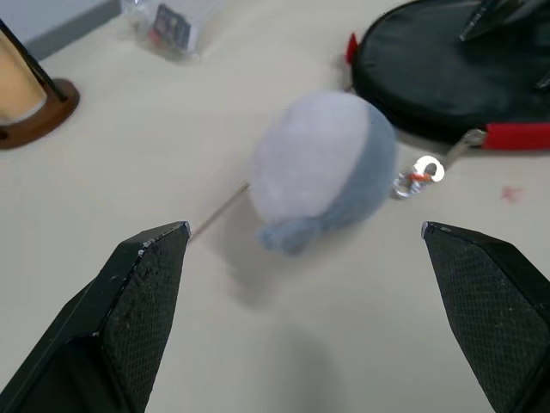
depth order the point at <303, 219> vs the point at <402, 21> - farther: The point at <402, 21>.
straight-line distance the point at <388, 174> to the ball @ <322, 167>: 38 mm.
depth reading for the ball @ <322, 167>: 159 mm.
distance between the point at <303, 219> and the point at <460, 151>: 121 mm.
depth offset the point at <460, 151> relative to the point at <388, 174>: 38 mm.
camera range gap the point at <17, 179> over the point at <154, 257>: 216 mm.
the point at <126, 342> camera depth: 62 mm.
